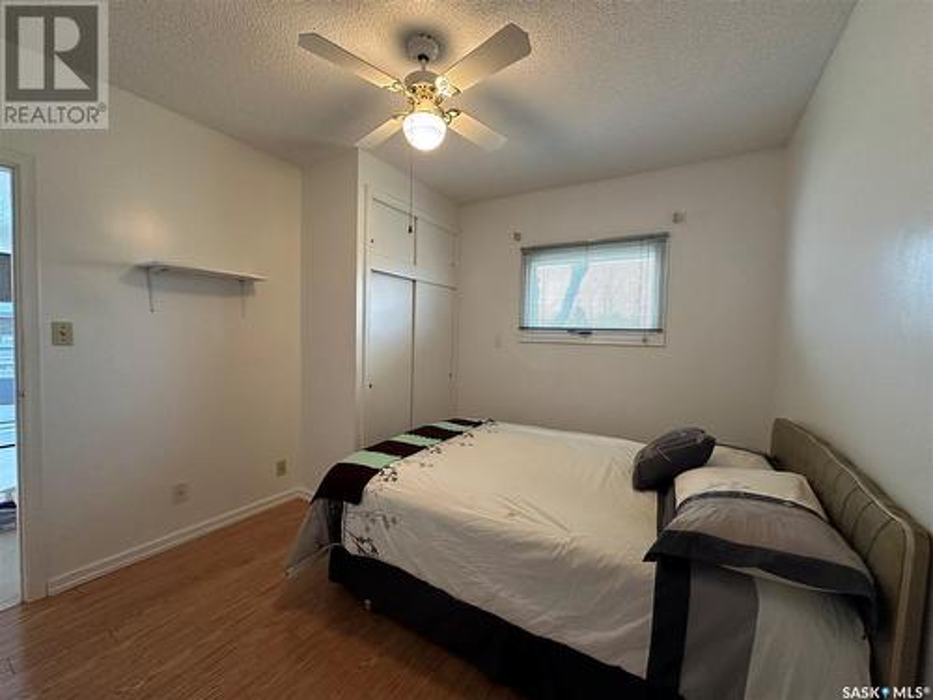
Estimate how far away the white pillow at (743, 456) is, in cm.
198.3
